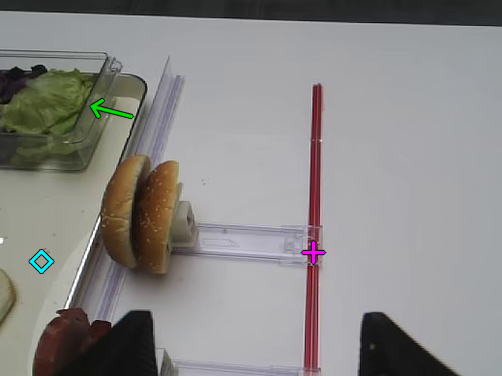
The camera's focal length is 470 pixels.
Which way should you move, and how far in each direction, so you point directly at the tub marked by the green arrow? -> Go 16.4 cm to the left and 0.2 cm up.
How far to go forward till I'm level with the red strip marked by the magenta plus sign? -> That'd be 26.6 cm.
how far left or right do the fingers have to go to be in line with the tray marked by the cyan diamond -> It comes to 18.2 cm to the left.
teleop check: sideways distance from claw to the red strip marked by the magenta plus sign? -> From here, 5.0 cm to the right.
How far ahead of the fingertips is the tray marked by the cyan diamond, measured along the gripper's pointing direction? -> About 26.2 cm along the axis.
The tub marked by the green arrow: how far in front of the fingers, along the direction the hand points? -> Still 38.6 cm.
